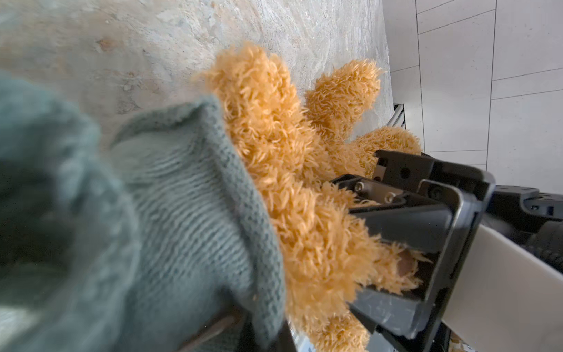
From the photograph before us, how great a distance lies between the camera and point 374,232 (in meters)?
0.100

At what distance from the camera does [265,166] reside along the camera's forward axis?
86 mm

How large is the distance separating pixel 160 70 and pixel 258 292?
15.3cm

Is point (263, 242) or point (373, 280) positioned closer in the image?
point (263, 242)

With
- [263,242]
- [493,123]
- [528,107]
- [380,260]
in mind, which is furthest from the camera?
[493,123]

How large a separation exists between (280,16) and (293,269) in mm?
257

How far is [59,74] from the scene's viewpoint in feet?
0.379

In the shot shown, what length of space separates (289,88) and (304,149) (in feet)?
0.082

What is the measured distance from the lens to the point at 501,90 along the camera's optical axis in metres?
0.517

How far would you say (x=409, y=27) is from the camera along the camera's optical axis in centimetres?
54.0

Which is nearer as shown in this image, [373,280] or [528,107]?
[373,280]

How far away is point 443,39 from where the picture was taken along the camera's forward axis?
52.1cm

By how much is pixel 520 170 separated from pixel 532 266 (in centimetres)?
65.5

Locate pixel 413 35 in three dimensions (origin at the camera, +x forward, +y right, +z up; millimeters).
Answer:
(543, 293, 294)

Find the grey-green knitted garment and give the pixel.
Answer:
(189, 201)

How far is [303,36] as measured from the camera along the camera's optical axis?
0.285 metres

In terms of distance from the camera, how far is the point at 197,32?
0.577 feet

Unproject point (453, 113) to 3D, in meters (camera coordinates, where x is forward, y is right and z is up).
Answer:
(0.581, 0.405, 0.138)
